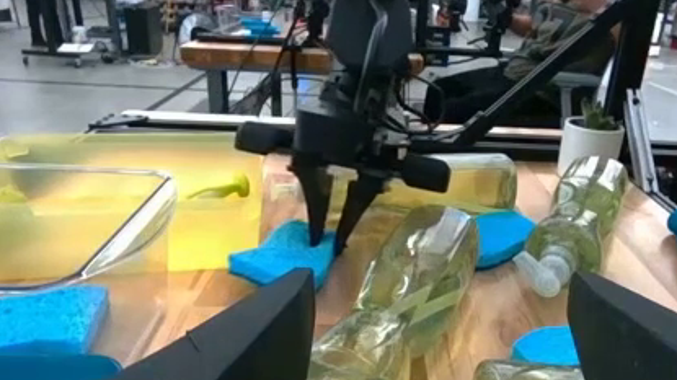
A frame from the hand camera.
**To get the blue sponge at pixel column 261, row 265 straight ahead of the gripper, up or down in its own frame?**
down

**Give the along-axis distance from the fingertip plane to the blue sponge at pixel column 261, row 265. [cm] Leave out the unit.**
29.7

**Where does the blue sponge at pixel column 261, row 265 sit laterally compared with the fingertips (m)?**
0.129 to the left

